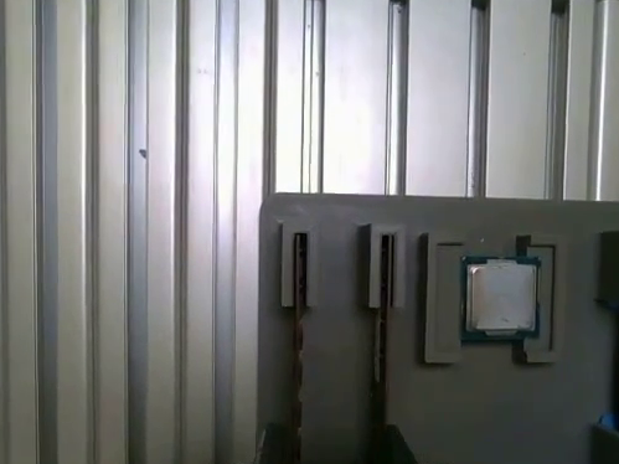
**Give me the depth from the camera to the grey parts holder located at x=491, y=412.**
23.0 centimetres

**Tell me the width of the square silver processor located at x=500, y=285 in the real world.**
3.2 centimetres

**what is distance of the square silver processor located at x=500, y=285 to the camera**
21.5 centimetres

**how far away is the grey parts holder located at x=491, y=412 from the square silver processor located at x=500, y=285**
6.1 centimetres

